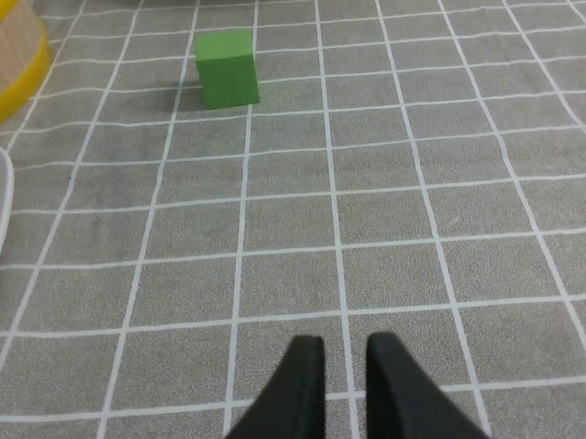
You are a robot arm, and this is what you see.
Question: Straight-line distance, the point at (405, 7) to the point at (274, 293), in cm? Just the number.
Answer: 30.5

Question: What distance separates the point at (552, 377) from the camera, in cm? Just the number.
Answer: 23.9

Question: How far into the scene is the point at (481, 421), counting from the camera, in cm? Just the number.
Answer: 22.9

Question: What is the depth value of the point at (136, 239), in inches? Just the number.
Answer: 12.5

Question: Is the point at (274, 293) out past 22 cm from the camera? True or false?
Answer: True

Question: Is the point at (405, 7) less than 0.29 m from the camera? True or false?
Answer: False

